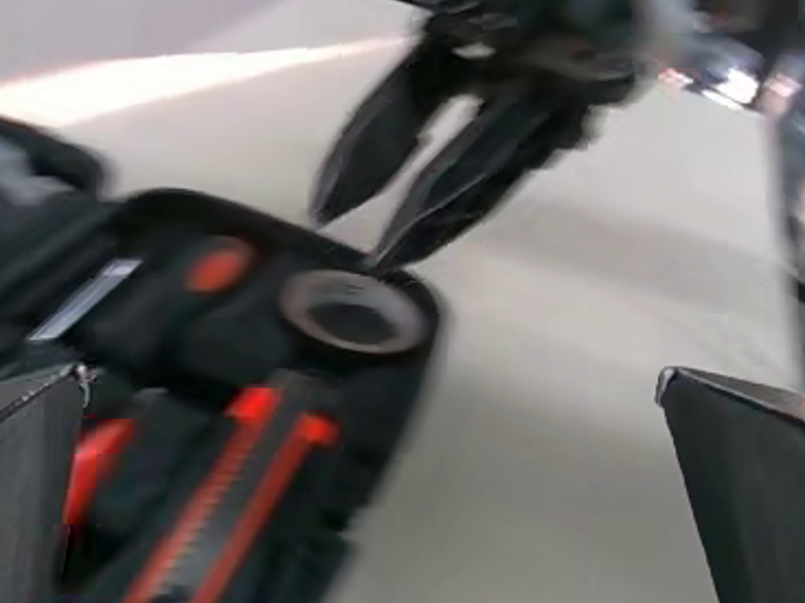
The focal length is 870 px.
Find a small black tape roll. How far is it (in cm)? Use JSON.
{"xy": [356, 312], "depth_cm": 29.8}
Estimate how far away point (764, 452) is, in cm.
8.2
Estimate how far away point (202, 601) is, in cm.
19.9
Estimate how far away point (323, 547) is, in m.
0.224
